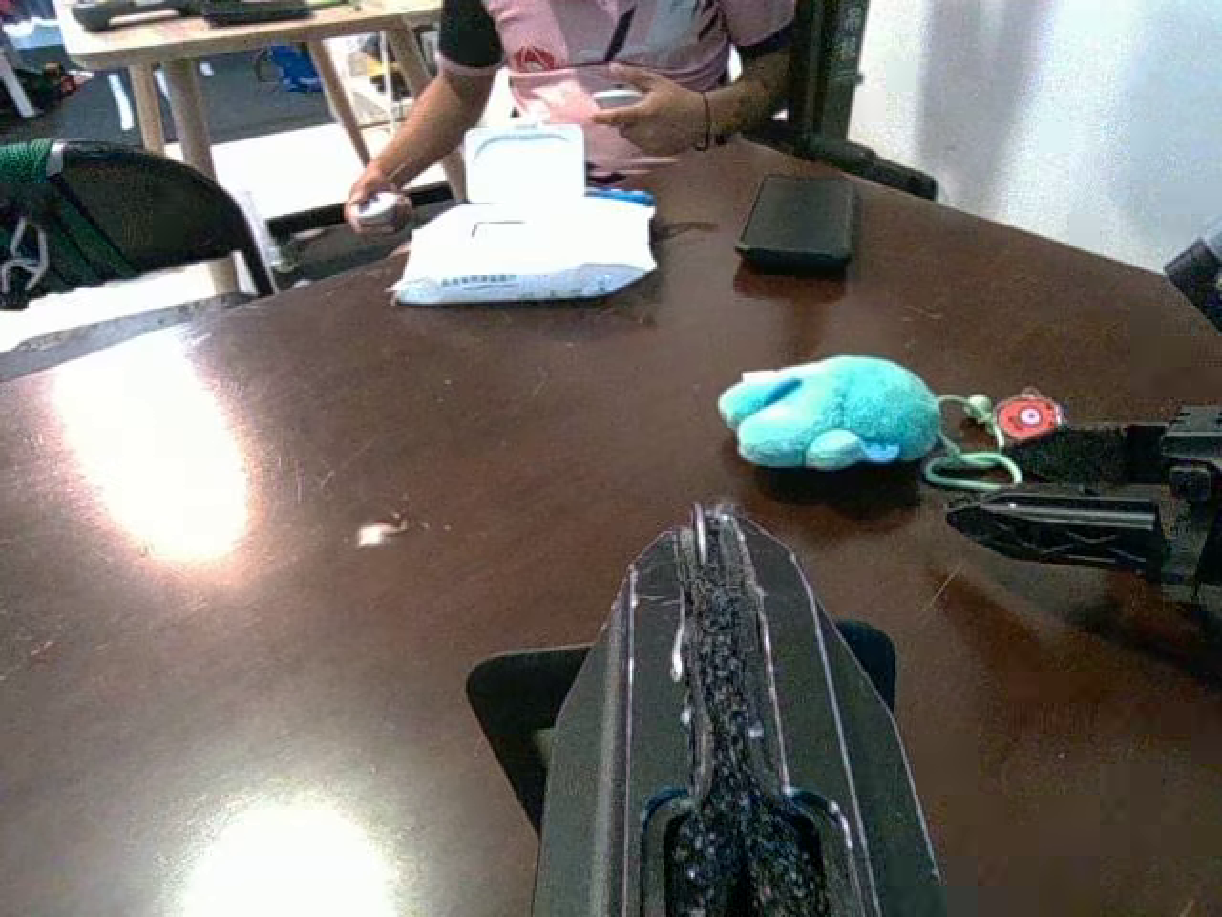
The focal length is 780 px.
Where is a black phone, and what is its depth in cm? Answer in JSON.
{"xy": [799, 230], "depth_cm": 53.2}
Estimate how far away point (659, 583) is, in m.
0.085
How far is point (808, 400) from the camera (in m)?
0.343
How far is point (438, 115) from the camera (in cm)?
108.8
